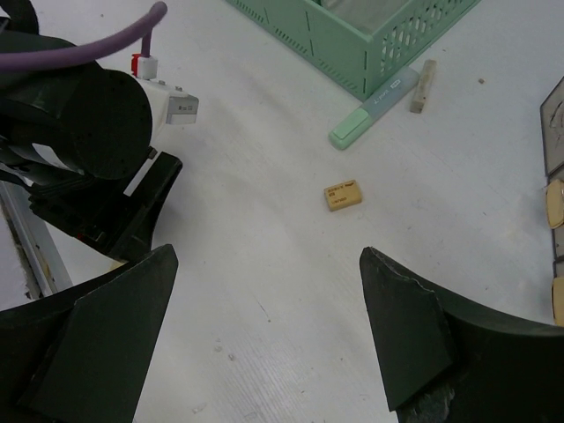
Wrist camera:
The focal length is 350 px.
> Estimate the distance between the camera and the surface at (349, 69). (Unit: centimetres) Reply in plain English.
It's 35.2 centimeters away.
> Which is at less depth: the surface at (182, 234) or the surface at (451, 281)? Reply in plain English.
Should be the surface at (451, 281).
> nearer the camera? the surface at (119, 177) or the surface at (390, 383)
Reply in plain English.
The surface at (390, 383) is closest.
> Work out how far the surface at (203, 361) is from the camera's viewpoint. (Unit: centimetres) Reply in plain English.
I'd say 32.3 centimeters.
